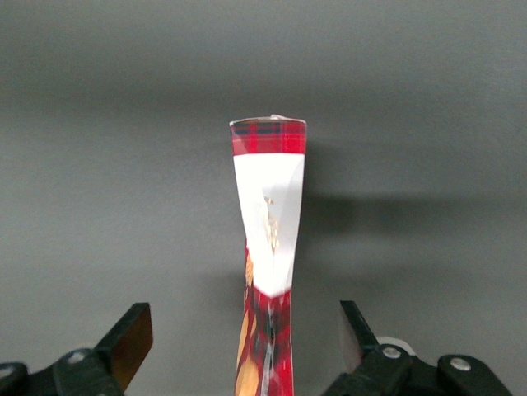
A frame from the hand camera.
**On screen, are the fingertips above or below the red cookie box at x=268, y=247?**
below

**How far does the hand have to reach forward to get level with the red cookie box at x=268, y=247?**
0.010 m

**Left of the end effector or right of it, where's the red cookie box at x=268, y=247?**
right

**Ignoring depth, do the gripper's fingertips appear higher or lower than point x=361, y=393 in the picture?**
higher

